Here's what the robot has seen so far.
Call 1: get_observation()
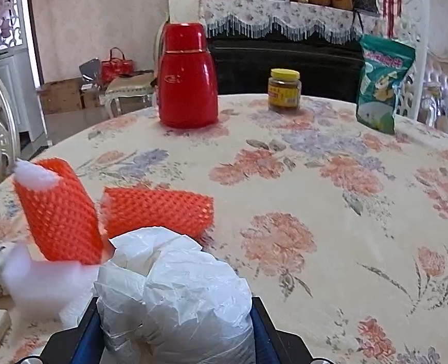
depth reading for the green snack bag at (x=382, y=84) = 28.4in
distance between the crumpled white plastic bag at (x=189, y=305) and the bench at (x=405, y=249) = 14.8in
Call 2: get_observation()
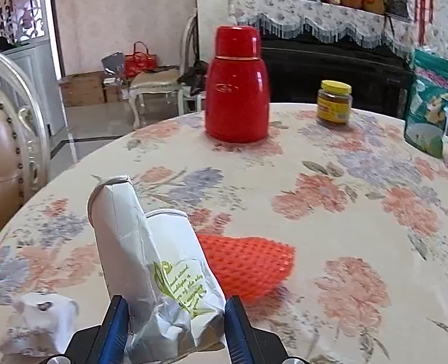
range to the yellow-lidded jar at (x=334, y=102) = 29.1in
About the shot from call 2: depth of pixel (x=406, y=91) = 91.2in
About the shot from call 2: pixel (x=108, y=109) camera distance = 142.1in
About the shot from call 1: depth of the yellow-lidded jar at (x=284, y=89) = 31.7in
